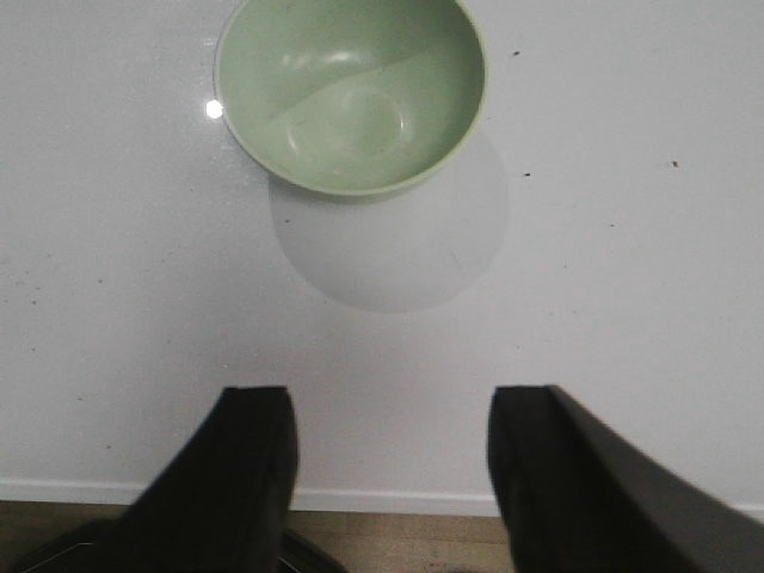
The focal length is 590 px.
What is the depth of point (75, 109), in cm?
34.5
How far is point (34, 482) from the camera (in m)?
0.289
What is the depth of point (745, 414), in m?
0.307
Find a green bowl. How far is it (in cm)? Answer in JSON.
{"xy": [351, 96], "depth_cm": 35.5}
